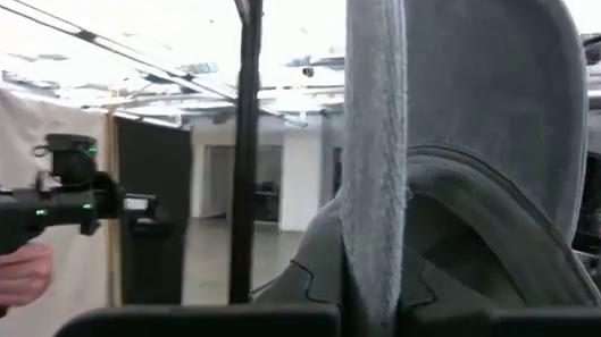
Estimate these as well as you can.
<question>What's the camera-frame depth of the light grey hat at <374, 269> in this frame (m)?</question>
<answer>0.071 m</answer>
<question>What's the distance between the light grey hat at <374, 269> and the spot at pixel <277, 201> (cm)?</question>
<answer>528.2 cm</answer>
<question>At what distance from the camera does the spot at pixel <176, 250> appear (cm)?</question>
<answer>311.9 cm</answer>
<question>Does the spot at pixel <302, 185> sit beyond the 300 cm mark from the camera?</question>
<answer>yes</answer>
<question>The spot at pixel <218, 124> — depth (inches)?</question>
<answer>189.2 in</answer>
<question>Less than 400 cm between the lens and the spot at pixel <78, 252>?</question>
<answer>yes</answer>
